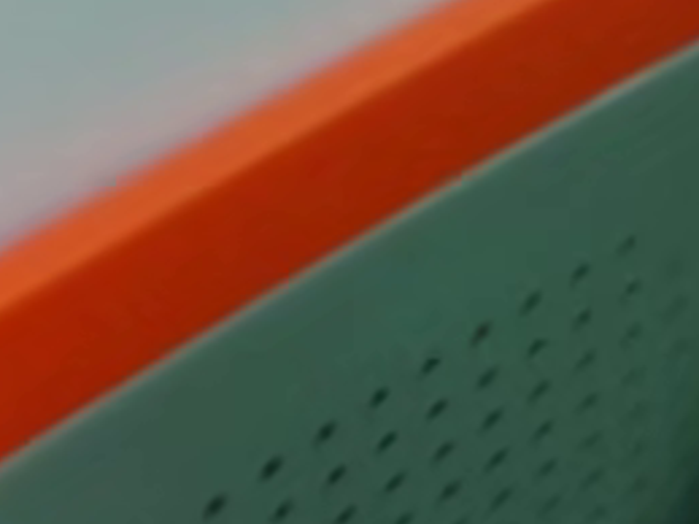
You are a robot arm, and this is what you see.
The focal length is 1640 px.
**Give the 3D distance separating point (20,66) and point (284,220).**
It's about 1.6 inches.

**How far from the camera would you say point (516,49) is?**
Roughly 9.3 inches.

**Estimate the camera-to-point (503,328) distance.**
Maybe 10.5 inches.

